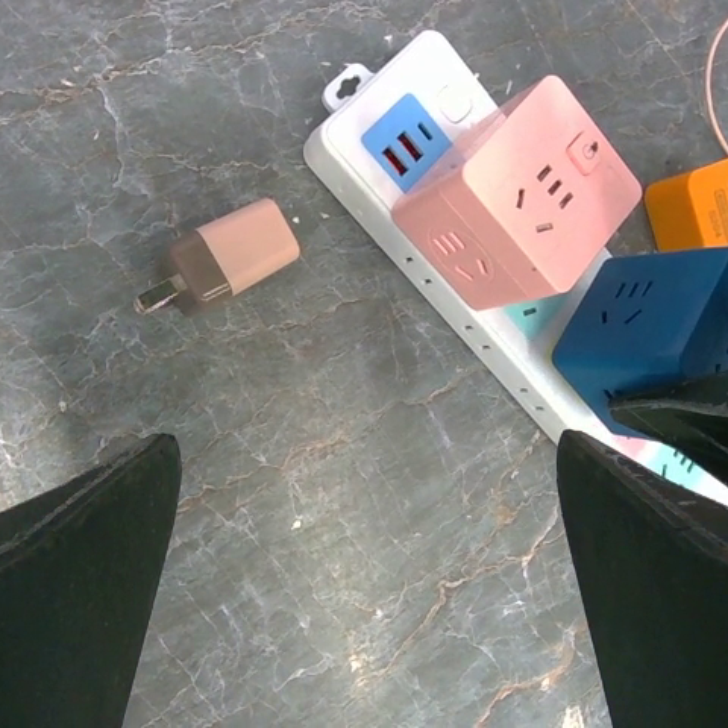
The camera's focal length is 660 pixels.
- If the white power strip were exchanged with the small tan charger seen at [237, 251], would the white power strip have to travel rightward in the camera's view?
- No
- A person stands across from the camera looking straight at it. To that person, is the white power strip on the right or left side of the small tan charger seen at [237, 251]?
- Left
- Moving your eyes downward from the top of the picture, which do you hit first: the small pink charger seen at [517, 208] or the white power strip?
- The small pink charger
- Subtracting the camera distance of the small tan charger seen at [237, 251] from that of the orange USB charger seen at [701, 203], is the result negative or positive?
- Positive
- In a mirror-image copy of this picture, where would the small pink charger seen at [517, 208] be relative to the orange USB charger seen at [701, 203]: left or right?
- Right
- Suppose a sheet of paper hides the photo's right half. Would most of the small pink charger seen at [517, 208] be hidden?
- Yes
